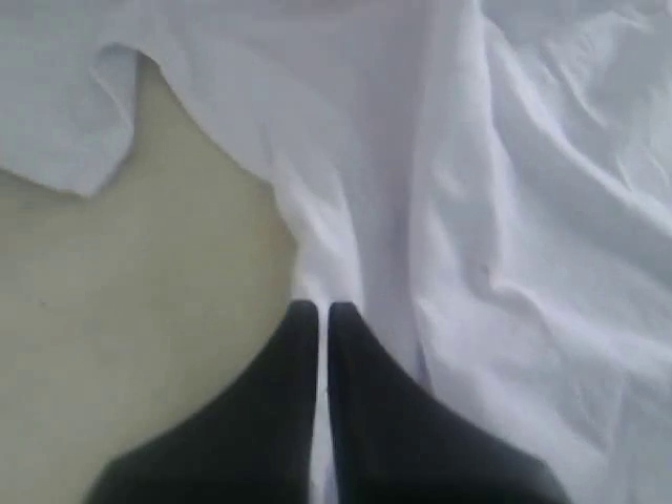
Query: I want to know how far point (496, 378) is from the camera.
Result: 0.272 meters
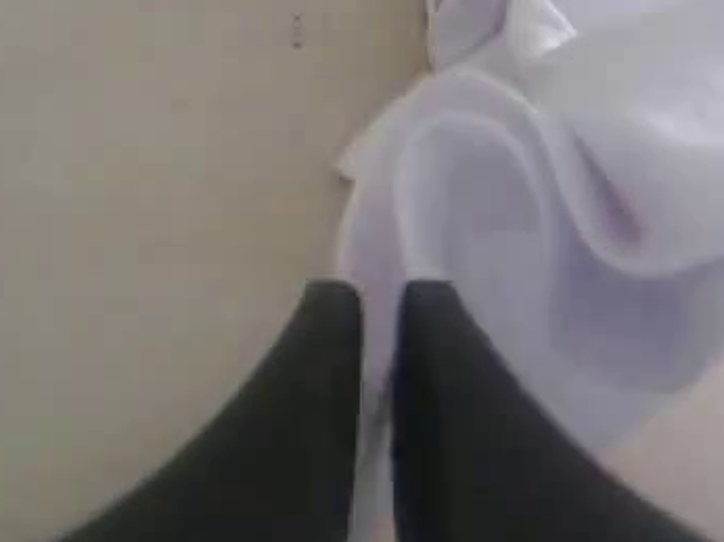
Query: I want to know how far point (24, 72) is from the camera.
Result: 0.287 meters
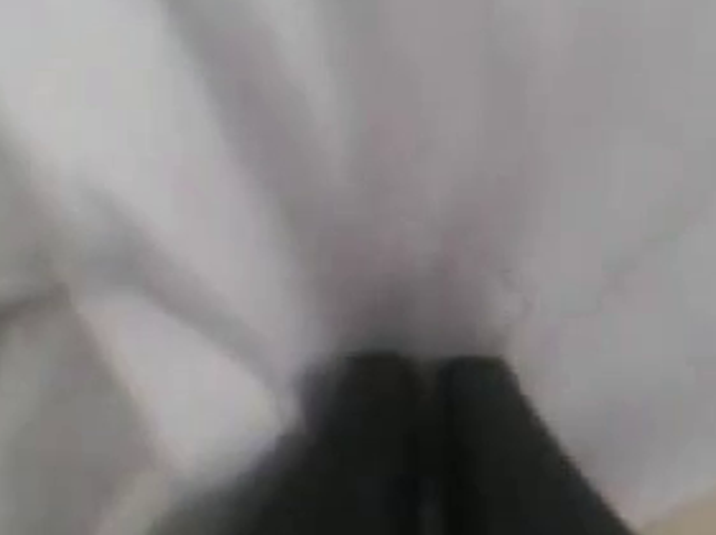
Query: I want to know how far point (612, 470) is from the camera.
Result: 0.133 meters
